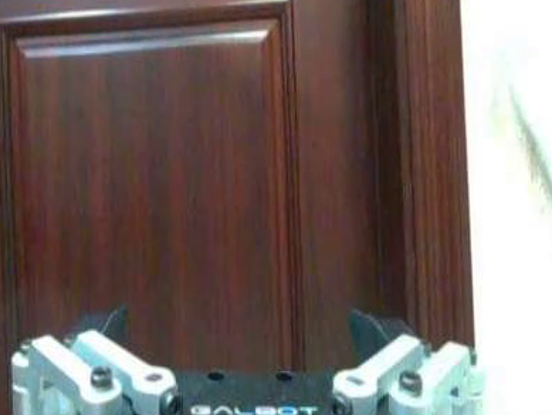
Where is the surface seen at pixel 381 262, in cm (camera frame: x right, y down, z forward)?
(15.2, 5.9, 71.3)

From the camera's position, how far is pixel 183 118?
689 millimetres

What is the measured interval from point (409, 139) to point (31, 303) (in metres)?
0.575

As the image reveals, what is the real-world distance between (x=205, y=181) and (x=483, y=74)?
0.396 m

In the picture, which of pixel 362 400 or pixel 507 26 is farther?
pixel 507 26

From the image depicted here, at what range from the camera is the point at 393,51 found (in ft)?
2.130

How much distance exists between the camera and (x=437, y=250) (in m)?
0.624

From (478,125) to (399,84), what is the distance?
0.108 m

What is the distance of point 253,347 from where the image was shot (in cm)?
72.2

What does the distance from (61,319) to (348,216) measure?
45.3 centimetres

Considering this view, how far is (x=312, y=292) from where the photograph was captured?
0.726 m

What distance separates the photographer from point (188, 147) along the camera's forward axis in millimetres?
693

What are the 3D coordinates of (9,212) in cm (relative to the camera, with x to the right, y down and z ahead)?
(-40.6, 0.7, 65.8)

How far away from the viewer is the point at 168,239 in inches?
27.45

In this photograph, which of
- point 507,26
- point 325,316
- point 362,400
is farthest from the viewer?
point 325,316

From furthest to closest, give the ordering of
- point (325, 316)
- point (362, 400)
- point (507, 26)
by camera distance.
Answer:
point (325, 316) → point (507, 26) → point (362, 400)

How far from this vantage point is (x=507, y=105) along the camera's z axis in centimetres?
64.0

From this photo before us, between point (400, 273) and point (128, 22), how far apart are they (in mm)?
477

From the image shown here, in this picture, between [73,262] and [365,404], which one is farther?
[73,262]

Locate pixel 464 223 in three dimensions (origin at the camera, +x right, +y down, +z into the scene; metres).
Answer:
(0.236, 0.014, 0.622)

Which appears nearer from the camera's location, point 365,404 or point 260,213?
point 365,404

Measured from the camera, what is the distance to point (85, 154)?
67.3 centimetres

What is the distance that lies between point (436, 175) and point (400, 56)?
0.415 ft
